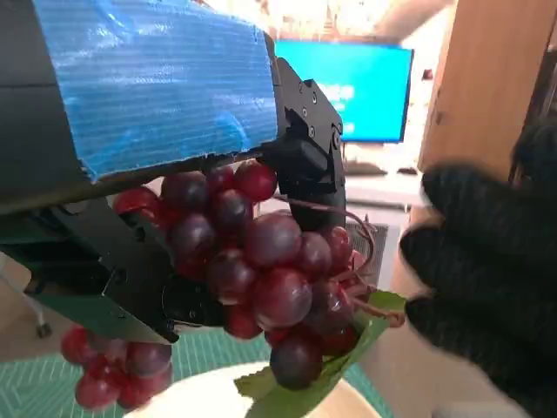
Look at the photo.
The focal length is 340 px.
From the camera's viewpoint, the closer of the spot at 490,105 and the spot at 373,112 is the spot at 373,112.
The spot at 218,387 has a depth from the camera of 0.328m.
Looking through the camera, the spot at 363,75 is about 1.164m away.
Measured point to point, the spot at 218,387 and the spot at 490,105 are 3.107m apart.
The spot at 318,51 has a depth from the camera of 1.180m.
In the real scene, the spot at 373,112 and the spot at 402,226 are separated by 0.415m, point to point.
The estimated distance from the spot at 363,75 to the spot at 540,48 is 2.114m.
